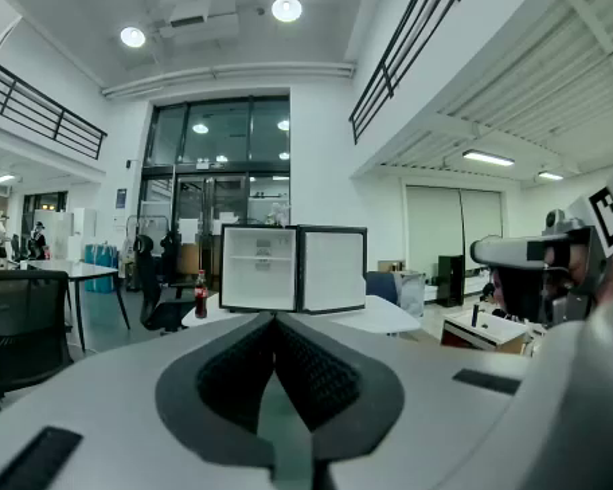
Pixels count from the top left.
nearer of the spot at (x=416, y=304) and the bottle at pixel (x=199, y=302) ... the bottle at pixel (x=199, y=302)
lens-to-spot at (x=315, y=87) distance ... 11.9 feet
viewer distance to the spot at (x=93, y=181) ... 9.5 feet
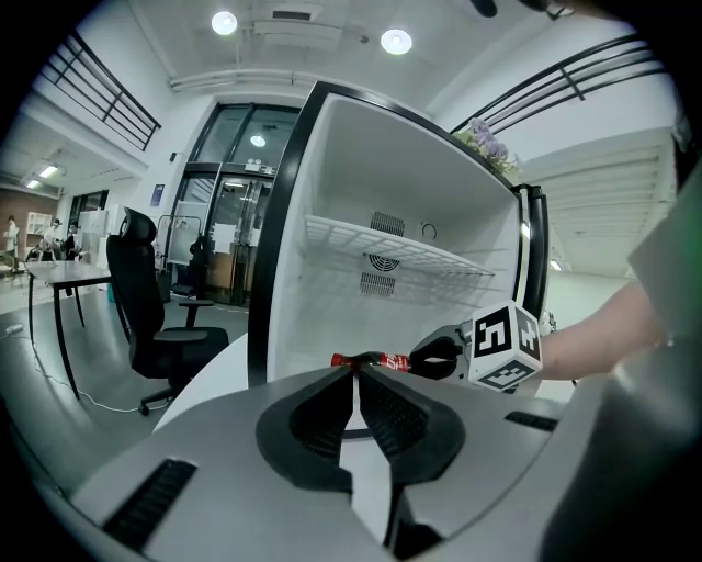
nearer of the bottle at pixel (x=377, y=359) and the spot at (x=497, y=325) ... the spot at (x=497, y=325)
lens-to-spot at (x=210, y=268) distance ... 8.3 feet
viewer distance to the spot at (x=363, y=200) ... 1.2 feet
